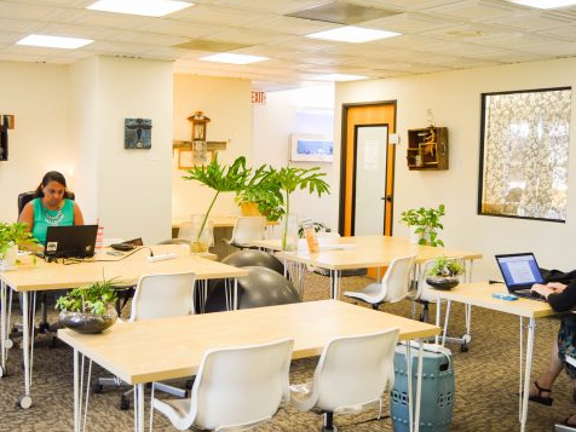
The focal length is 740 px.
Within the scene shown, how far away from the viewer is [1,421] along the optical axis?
4210 mm

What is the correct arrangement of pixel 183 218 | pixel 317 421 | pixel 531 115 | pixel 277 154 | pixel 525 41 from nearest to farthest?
pixel 317 421, pixel 525 41, pixel 531 115, pixel 183 218, pixel 277 154

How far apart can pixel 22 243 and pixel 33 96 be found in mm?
4015

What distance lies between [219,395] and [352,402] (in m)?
0.66

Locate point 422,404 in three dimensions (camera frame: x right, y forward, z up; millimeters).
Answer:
(737, 4116, -1037)

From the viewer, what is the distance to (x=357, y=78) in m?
10.3

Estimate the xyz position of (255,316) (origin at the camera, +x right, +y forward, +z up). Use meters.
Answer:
(-0.17, 3.81, -0.52)

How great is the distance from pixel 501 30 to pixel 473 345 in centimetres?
270

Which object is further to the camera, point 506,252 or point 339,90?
point 339,90

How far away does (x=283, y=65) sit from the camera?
891cm

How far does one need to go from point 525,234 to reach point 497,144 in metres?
1.11

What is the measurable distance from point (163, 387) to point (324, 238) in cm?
317

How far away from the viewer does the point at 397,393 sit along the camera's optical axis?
4169mm

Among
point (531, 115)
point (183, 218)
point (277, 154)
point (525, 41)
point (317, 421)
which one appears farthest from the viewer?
point (277, 154)

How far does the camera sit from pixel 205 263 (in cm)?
543

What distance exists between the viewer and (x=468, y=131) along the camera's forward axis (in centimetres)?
905

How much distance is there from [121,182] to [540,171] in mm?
4699

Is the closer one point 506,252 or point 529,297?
point 529,297

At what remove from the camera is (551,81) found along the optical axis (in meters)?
8.18

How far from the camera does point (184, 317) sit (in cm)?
372

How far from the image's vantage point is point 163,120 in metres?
8.52

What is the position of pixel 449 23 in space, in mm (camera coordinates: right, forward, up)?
(1309, 6129, 1568)
